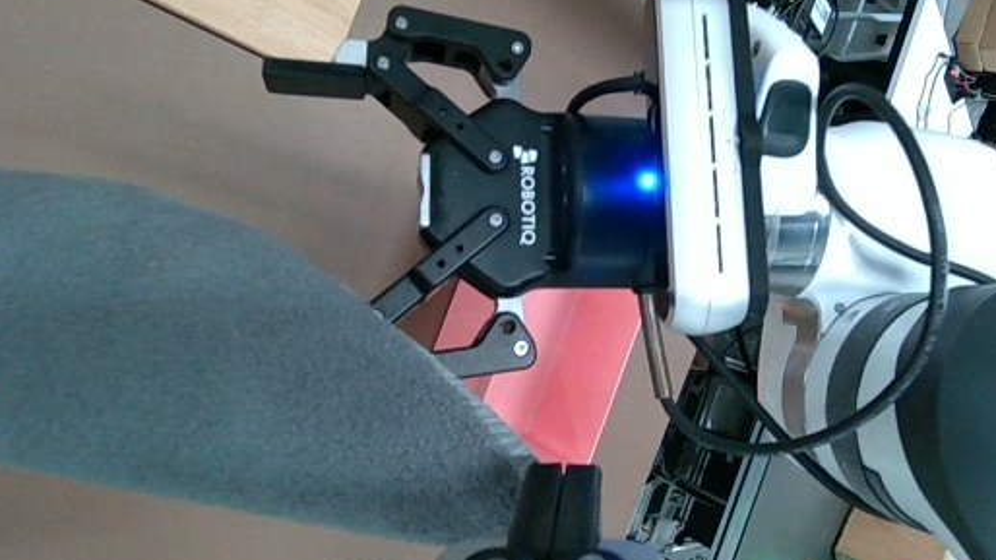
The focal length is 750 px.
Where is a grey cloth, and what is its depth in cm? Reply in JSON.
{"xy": [169, 353], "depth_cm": 17.6}
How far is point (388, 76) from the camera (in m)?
0.281
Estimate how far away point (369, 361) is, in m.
0.179
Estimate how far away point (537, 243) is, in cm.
29.9
